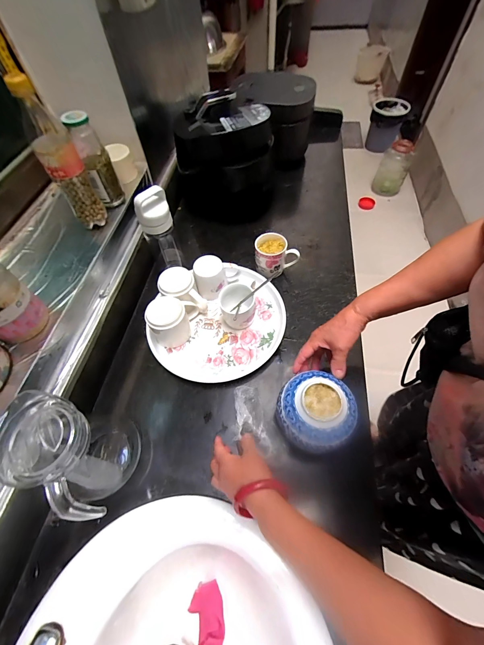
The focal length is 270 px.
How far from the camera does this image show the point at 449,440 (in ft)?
0.909

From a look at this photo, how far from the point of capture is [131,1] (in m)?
0.494

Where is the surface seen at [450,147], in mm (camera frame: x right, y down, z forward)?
(1021, -858, 1328)

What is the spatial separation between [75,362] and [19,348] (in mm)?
82

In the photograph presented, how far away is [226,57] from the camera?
5.635 feet

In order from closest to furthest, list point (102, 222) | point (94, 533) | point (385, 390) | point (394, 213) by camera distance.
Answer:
point (94, 533) < point (102, 222) < point (385, 390) < point (394, 213)

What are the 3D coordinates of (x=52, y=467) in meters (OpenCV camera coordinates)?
(-0.226, 0.173, 0.323)

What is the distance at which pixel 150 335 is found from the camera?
590 mm

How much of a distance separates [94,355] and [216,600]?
1.581 ft

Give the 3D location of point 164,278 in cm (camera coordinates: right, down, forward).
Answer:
(-16.7, -9.4, 58.5)

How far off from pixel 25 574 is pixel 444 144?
85.63 inches

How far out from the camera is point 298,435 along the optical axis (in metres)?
0.406

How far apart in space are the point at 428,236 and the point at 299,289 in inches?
59.87

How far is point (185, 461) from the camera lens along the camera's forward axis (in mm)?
485

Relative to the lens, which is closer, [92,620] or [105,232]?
[92,620]

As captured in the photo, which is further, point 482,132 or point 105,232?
point 482,132

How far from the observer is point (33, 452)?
1.068ft

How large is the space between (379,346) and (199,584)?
1063 millimetres

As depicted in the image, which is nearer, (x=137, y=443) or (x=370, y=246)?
(x=137, y=443)

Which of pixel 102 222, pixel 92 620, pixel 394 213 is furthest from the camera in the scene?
pixel 394 213

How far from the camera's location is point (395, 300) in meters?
0.406

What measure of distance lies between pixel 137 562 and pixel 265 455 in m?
0.244

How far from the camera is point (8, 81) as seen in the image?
36.9cm
